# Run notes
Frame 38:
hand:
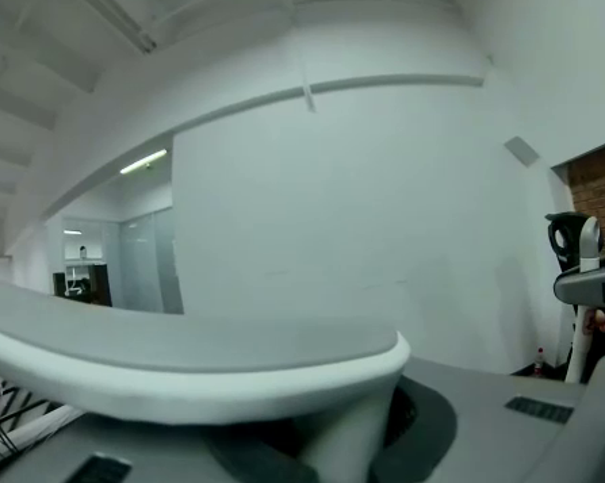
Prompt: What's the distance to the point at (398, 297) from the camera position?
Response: approximately 100.2 centimeters

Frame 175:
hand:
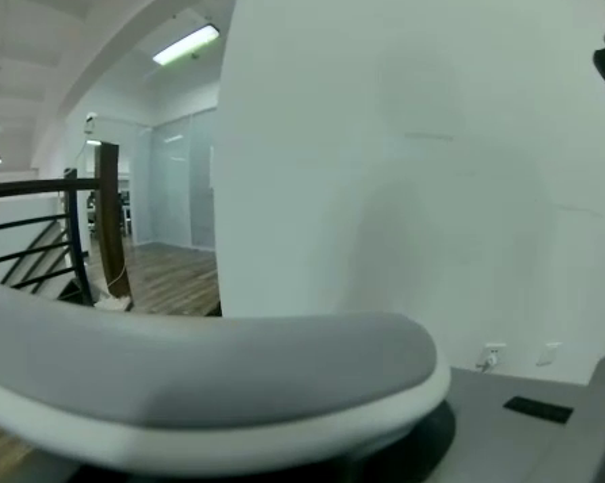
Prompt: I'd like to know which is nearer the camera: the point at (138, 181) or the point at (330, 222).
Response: the point at (330, 222)

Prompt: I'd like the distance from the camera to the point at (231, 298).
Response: approximately 76.8 centimeters

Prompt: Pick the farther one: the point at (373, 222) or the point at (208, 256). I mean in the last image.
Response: the point at (208, 256)

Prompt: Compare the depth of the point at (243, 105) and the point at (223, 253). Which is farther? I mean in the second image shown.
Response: the point at (223, 253)

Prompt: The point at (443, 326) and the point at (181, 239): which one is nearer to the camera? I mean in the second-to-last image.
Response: the point at (443, 326)

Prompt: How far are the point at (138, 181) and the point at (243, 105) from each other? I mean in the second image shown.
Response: approximately 415.5 centimeters

